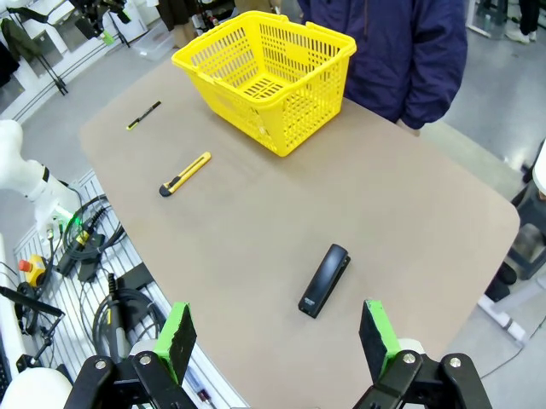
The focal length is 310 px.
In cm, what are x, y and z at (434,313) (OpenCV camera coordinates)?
(26.1, 16.3, 43.6)

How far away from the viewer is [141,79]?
38.70 inches

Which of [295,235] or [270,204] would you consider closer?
[295,235]

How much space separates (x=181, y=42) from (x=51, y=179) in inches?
75.08

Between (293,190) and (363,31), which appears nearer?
(293,190)

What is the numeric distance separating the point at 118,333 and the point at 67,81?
411.1 centimetres

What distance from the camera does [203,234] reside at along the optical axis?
1.954 ft

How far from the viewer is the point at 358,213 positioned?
55.3cm

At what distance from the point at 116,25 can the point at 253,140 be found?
380.3 cm

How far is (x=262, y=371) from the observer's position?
44.7 centimetres

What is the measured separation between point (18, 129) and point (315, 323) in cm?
88.8

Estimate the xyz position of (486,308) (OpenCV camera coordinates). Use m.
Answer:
(0.983, 0.440, 1.140)

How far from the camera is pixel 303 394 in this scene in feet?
1.368

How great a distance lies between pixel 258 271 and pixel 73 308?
610mm

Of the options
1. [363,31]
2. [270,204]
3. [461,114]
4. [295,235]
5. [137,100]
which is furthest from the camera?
[461,114]

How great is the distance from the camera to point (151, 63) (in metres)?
2.856

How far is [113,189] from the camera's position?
71.9 centimetres

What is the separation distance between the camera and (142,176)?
0.716m

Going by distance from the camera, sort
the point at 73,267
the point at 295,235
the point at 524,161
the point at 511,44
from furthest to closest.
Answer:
the point at 511,44, the point at 524,161, the point at 73,267, the point at 295,235

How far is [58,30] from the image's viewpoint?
8.904 ft

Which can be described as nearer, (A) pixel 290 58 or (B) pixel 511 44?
(A) pixel 290 58

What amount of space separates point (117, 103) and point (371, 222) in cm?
91.1

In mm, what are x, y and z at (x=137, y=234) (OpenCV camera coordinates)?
(-295, 48, 630)
